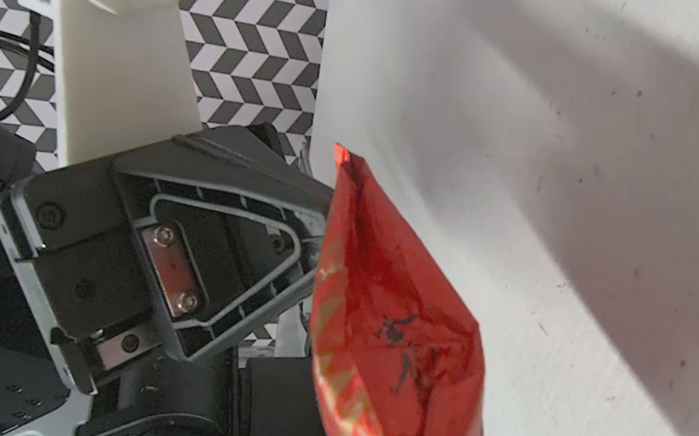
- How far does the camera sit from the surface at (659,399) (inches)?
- 5 inches
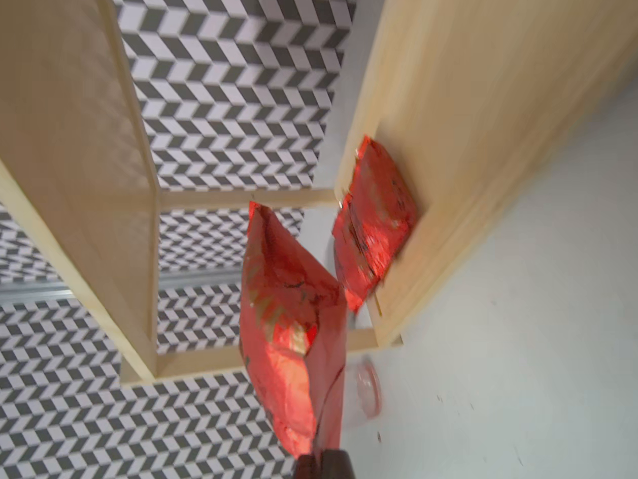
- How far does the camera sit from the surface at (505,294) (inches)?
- 7 inches
